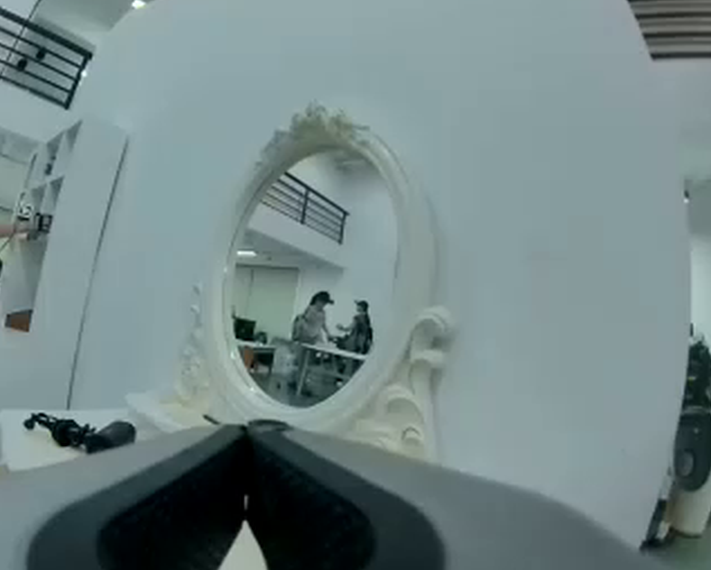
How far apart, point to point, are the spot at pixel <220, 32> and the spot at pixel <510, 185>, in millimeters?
1303 mm
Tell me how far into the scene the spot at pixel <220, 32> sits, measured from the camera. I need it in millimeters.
1113 mm
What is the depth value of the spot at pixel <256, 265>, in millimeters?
808 mm
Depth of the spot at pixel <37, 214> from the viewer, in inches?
46.6 in
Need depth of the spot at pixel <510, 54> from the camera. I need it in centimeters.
59.1 cm
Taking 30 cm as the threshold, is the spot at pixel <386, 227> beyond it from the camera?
Yes
